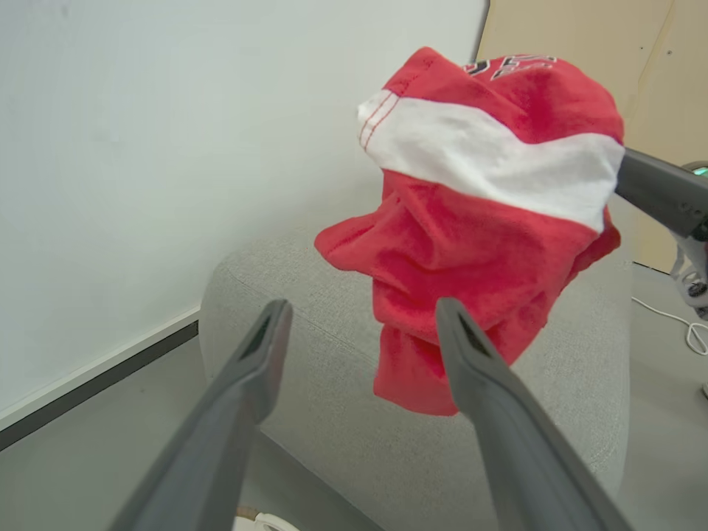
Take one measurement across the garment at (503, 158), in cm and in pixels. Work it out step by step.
Real size ≈ 14.3 cm
Endpoints: (373, 305), (581, 72)
Size in the image = √((581 − 373)² + (305 − 72)²) = 312 px
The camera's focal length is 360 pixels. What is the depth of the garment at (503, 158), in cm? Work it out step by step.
Distance = focal length × real size / size in the image = 360 × 14.3 / 312 = 16.5 cm
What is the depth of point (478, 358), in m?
0.083
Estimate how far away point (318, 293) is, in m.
0.450
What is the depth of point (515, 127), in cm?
16.0
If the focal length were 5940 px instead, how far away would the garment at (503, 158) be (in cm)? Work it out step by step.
Distance = focal length × real size / size in the image = 5940 × 14.3 / 312 = 272.2 cm
